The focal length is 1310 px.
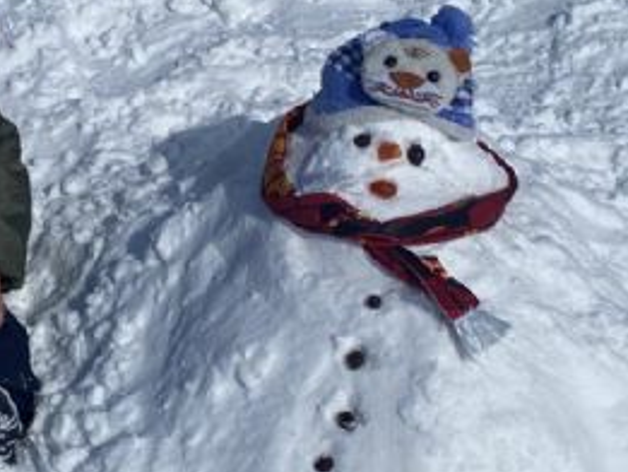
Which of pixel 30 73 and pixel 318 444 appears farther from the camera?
pixel 30 73

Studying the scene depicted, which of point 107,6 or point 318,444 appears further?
point 107,6

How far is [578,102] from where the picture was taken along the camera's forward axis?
4.49 metres

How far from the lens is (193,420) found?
3.10 meters

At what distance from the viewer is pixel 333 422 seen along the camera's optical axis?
9.80ft

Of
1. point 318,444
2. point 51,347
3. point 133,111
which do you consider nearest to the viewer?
point 318,444

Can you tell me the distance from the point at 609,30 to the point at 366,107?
6.10 feet

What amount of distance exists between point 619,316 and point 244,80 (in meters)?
1.56

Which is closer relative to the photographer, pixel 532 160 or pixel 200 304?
pixel 200 304

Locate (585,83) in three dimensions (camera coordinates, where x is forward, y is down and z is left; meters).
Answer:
(4.57, -0.51, -0.91)

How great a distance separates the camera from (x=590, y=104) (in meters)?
4.48

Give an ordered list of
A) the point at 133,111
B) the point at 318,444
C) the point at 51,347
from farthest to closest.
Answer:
the point at 133,111 → the point at 51,347 → the point at 318,444

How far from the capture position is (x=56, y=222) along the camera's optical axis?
3.92 m

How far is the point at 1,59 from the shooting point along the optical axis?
4.53 metres

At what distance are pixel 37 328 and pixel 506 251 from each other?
4.27 feet

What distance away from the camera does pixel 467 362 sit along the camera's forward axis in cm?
302

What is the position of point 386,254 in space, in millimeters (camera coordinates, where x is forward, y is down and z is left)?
(3118, 43, -167)

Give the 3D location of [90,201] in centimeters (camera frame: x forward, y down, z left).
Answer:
(393, -11, 68)

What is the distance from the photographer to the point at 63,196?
4.00 meters

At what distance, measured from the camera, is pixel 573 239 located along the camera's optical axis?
3632 millimetres

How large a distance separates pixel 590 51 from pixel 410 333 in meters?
2.00

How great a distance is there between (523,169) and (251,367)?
120cm

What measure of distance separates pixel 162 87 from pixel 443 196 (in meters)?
1.49
